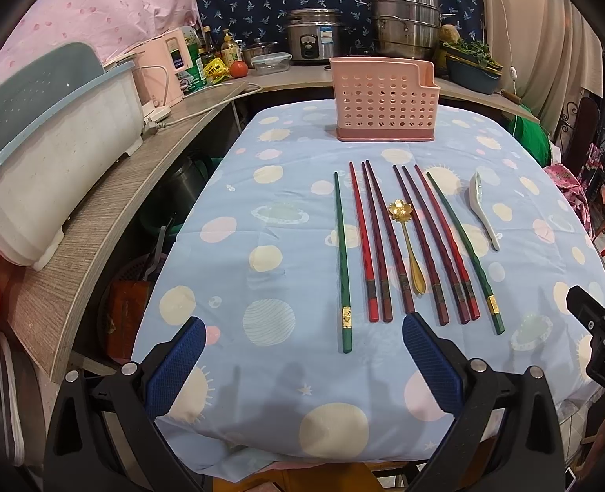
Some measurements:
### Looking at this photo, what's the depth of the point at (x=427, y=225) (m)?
0.251 metres.

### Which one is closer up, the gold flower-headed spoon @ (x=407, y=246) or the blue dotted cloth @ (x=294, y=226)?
The gold flower-headed spoon.

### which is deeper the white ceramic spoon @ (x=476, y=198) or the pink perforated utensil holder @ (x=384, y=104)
The pink perforated utensil holder.

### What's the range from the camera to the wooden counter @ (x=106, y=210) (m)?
0.246 metres.

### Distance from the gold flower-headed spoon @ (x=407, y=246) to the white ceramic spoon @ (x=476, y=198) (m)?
0.127 metres.

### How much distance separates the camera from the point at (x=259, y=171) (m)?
0.356 metres.

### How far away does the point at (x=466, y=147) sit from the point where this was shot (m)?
0.347 metres.

